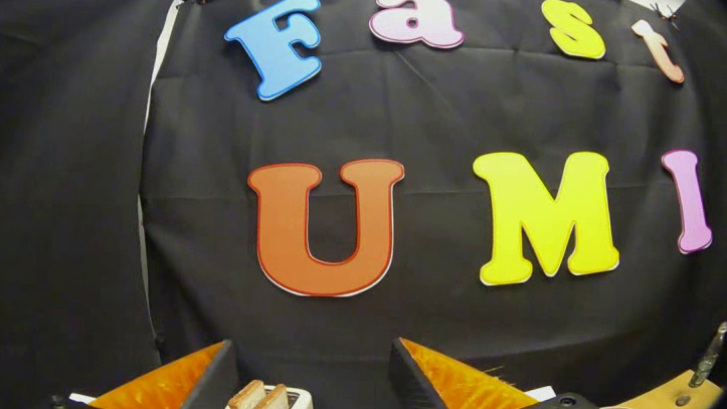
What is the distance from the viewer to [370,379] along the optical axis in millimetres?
566

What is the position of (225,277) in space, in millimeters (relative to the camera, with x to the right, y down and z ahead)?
(-283, 173, 604)

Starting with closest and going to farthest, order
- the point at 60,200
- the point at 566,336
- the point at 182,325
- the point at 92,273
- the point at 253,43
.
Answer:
1. the point at 60,200
2. the point at 92,273
3. the point at 566,336
4. the point at 182,325
5. the point at 253,43

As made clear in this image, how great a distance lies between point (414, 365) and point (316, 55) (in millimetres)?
749

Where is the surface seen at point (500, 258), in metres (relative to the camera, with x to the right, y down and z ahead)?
(0.276, 0.119, 0.591)

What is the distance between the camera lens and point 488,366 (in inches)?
21.50

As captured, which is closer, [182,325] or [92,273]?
[92,273]

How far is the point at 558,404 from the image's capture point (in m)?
0.067

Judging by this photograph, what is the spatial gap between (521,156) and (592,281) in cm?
35.3

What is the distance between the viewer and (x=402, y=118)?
25.76 inches

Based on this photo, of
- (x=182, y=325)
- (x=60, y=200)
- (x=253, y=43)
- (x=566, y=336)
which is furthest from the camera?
(x=253, y=43)

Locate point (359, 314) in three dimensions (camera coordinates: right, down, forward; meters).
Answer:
(-0.004, 0.242, 0.591)

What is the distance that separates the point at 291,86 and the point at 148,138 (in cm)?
37.5

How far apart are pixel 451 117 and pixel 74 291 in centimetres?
87.7

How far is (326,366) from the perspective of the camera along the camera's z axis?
22.64 inches

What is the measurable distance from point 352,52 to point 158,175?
1.830 feet

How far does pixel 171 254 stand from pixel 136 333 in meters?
0.225

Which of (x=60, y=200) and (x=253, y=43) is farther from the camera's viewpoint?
(x=253, y=43)

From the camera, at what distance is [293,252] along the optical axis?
61.6 centimetres

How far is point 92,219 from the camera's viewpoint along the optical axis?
0.469 meters

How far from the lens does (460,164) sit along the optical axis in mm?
629

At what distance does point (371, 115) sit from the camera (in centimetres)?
66.0

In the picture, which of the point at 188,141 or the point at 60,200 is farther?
the point at 188,141
